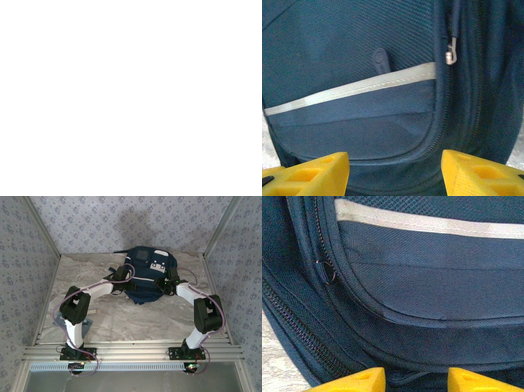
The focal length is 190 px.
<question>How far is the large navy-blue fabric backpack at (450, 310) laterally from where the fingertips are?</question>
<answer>Looks like 21 millimeters right.</answer>
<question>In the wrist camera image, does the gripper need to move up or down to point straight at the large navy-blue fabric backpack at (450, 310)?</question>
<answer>Head up to aim at the large navy-blue fabric backpack at (450, 310).</answer>
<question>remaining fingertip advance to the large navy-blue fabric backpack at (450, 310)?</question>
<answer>39 millimeters or so.</answer>
